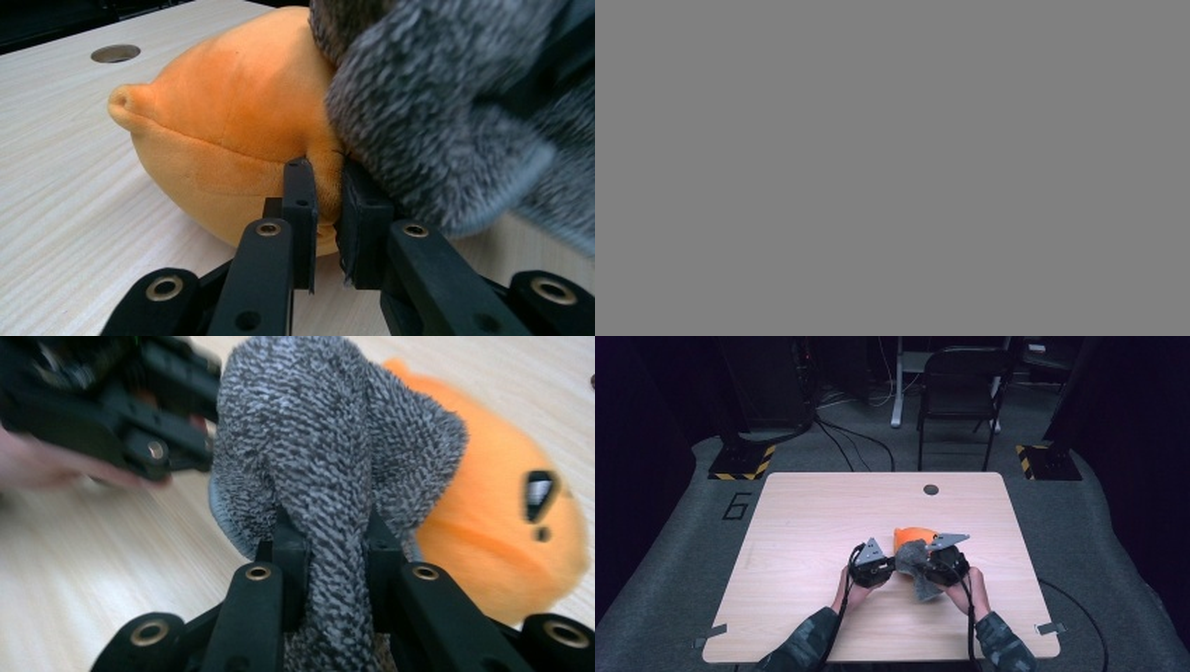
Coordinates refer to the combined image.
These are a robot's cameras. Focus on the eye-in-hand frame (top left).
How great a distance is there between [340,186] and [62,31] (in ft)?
4.098

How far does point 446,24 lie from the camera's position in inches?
2.97

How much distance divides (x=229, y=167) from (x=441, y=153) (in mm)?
68

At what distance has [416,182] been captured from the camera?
0.092 m

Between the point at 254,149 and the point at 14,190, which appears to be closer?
the point at 254,149

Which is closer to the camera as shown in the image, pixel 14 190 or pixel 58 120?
pixel 14 190

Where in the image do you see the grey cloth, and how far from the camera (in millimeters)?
(435, 119), 84 millimeters

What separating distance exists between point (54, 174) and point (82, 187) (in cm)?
2.7

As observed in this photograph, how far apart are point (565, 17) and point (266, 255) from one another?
0.094 meters

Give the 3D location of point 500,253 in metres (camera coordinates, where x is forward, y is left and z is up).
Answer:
(0.172, -0.115, -0.048)

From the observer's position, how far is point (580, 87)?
3.22 inches

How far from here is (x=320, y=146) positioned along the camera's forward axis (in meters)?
0.096

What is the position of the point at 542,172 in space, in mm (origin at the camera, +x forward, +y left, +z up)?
(91, -74, -1)

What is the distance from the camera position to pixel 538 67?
82 millimetres

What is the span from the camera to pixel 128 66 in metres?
0.312

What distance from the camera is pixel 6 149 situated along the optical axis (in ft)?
0.695

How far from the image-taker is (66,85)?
0.920 ft

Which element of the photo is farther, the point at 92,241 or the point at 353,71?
the point at 92,241
